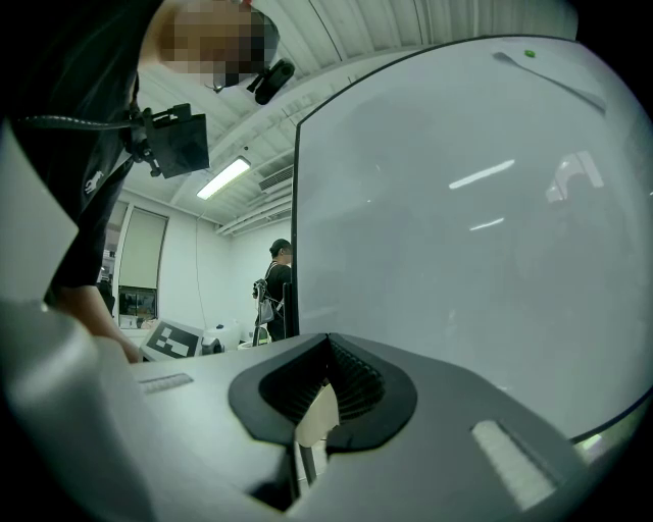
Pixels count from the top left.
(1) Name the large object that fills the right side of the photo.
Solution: A glossy white board
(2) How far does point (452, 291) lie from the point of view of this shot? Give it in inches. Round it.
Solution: I'd estimate 7 inches.
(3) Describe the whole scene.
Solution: A gripper's dark, ribbed fingers point into a white-walled room with a large glossy white board on the right. A person in dark clothing with a blurred face leans in from the upper left, and another person in a dark cap stands in the background. A light fixture glows on the white ceiling.
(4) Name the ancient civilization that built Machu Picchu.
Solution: The Inca civilization built Machu Picchu in the 15th century.
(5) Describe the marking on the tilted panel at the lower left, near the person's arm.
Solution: Black and white blocky squares
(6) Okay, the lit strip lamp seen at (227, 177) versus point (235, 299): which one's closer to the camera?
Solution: I'd say the lit strip lamp seen at (227, 177).
